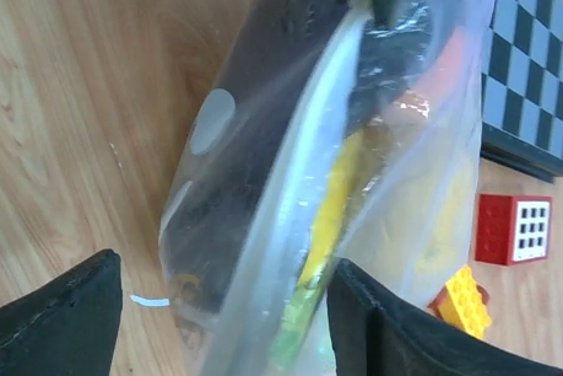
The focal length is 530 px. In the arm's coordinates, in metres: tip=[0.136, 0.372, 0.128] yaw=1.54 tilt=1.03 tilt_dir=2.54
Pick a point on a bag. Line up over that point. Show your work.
Bag: pixel (330, 160)
Spot straight below the gripper: (222, 263)
Gap right in the image ≈ 0.014 m
Gap up in the image ≈ 0.028 m
Image right, in the arm's axes = (cos(yaw), sin(yaw)) = (cos(1.54), sin(1.54)) = (0.031, 1.000)
Image up, in the arm's axes = (-sin(yaw), cos(yaw)) = (-1.000, 0.031)
Move = gap right × image right + gap up × image up = 0.014 × (0.031, 1.000) + 0.028 × (-1.000, 0.031) = (-0.028, 0.015) m
Target = tip + move = (0.136, 0.372) + (-0.028, 0.015) = (0.108, 0.387) m
Length of the move = √((-0.028)² + 0.015²) = 0.032 m
Lined up already (within 0.02 m)? 0.032 ≥ 0.02, so no
